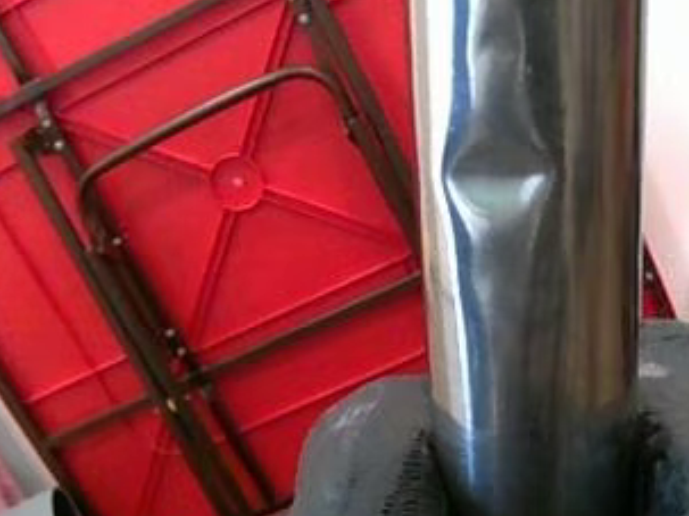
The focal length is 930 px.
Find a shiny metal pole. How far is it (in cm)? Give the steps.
Position in the image: (553, 394)
Opposite edges: (428, 290), (637, 290)
Size in the image = 637 - 428 = 209 px
Physical size ≈ 1.6 cm
Distance from the camera = focal length · physical size / size in the image = 930 · 1.6 / 209 = 7.1 cm
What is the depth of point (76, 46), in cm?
108.9
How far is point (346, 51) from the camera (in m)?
1.047
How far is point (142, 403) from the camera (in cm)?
120.6
